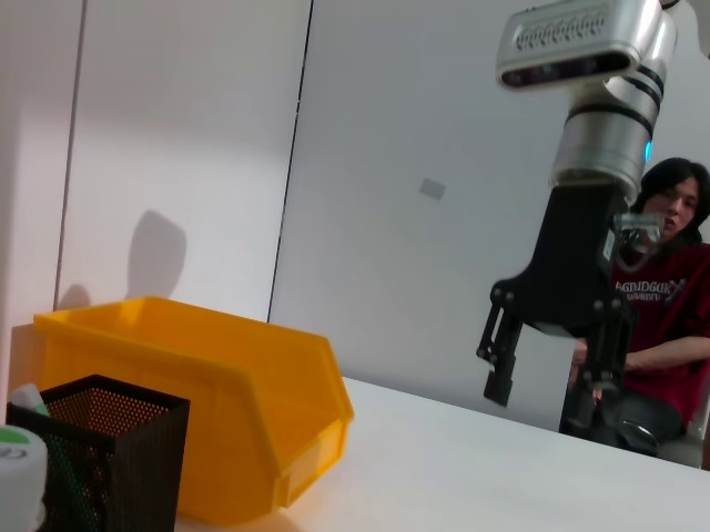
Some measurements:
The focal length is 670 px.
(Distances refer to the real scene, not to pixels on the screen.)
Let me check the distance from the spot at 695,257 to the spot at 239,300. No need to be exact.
179 cm

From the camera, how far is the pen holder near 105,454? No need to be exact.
35 cm

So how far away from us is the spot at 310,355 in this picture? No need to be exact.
58 cm

